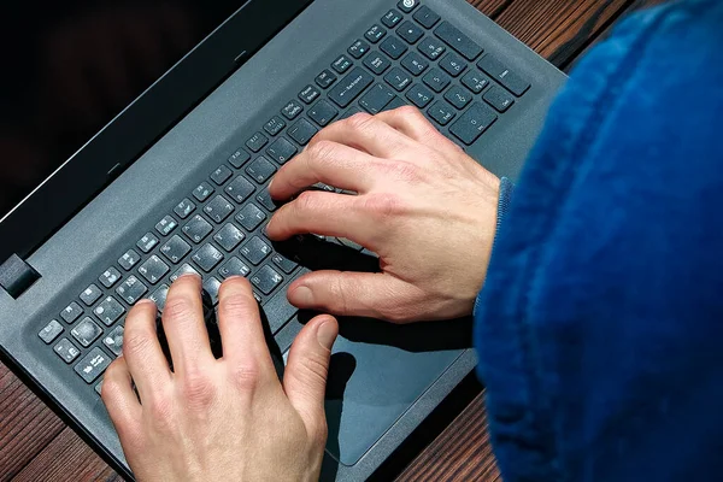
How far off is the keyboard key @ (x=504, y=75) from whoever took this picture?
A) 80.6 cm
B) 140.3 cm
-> A)
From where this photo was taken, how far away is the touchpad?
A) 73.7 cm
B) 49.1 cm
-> A)
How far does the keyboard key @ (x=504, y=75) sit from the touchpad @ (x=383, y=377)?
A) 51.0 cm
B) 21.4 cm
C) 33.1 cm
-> B)
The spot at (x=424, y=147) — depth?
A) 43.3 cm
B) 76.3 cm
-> B)
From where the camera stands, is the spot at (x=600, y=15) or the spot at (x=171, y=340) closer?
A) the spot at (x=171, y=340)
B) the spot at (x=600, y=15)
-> A)
